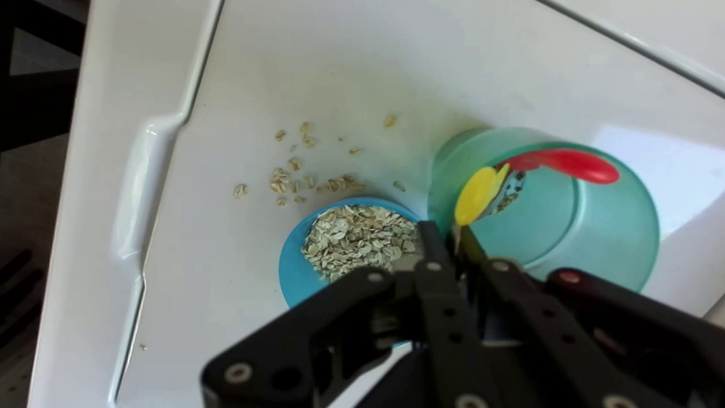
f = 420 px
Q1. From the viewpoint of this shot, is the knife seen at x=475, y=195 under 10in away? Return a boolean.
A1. true

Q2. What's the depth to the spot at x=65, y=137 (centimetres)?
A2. 133.7cm

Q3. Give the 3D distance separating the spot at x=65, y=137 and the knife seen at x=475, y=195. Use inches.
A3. 61.2in

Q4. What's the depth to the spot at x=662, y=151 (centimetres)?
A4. 29.5cm

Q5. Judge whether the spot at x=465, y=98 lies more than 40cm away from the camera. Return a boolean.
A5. false

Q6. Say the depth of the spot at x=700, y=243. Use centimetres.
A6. 31.9cm

